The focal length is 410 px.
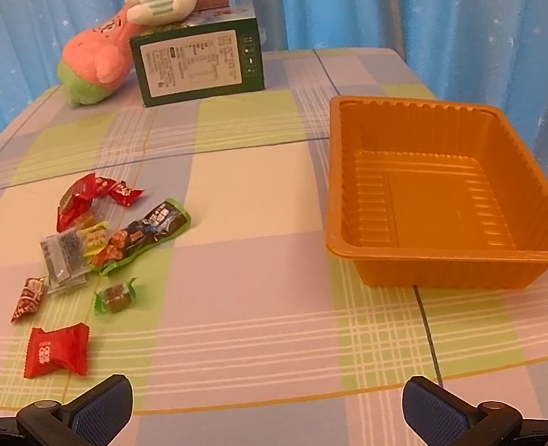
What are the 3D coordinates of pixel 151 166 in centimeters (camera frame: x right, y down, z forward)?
(-15.6, -7.5, 52.2)

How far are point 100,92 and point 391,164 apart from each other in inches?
20.76

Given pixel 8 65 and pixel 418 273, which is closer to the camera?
pixel 418 273

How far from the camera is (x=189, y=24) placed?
604 mm

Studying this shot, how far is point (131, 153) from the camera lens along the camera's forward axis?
552 millimetres

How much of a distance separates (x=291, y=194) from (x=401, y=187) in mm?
121

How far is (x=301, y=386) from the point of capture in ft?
0.921

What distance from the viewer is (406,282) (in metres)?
0.332

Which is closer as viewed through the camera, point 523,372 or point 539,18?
point 523,372

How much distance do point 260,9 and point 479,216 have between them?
0.657 metres

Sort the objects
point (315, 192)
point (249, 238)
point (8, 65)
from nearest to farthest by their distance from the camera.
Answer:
point (249, 238)
point (315, 192)
point (8, 65)

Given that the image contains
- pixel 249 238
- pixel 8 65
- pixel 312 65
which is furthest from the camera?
pixel 8 65

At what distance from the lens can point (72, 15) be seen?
3.080 ft

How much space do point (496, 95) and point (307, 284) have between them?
2.535ft

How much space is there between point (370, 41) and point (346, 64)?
0.189m

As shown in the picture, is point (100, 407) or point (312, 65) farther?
point (312, 65)

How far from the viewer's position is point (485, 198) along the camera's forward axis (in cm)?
42.5

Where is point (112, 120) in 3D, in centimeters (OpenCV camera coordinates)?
(-26.6, -17.7, 64.8)

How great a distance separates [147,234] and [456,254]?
0.916ft

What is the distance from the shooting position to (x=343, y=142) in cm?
42.3

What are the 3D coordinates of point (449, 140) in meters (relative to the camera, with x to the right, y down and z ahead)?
(0.216, -0.106, 0.481)

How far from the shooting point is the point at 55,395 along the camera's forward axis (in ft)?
0.929

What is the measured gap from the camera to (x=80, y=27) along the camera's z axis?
3.135 ft
